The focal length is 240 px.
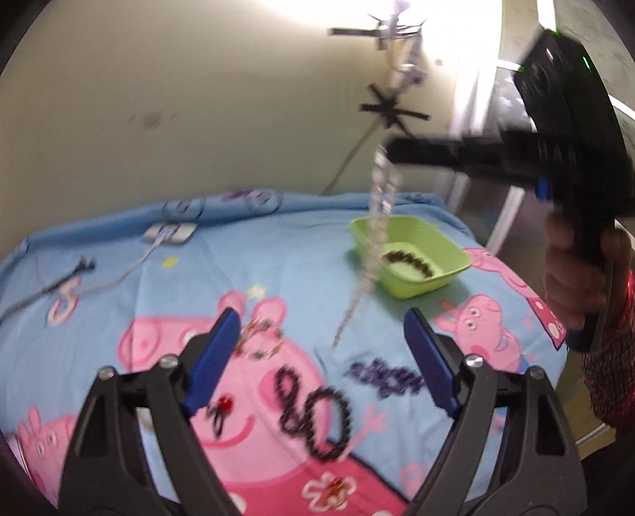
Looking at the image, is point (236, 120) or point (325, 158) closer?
point (236, 120)

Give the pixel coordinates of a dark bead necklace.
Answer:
(318,417)

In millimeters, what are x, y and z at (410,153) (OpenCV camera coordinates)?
(48, -53, 117)

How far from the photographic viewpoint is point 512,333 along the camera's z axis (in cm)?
29.5

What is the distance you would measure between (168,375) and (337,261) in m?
0.34

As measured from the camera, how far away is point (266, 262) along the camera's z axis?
366 millimetres

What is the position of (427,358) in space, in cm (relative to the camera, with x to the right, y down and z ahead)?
(4.3, 4.3, 8.6)

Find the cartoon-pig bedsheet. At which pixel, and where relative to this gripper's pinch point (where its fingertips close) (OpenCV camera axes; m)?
[298, 258], offset (-0.035, -0.025, 0.254)

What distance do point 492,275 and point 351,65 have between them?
516mm

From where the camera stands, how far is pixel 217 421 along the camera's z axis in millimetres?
168

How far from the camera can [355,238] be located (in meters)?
0.38

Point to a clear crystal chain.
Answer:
(377, 222)

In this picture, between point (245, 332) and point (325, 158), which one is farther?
point (325, 158)

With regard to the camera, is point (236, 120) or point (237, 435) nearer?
point (237, 435)

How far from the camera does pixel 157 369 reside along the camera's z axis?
0.06 metres

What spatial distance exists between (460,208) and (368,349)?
0.63 meters

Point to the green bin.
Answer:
(417, 290)

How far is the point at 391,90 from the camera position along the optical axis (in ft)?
1.48

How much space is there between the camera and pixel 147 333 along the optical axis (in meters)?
0.22

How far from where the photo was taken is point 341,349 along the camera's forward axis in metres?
0.26

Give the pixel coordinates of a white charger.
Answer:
(171, 232)

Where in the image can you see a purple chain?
(385, 377)

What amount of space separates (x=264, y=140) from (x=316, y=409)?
43.0cm
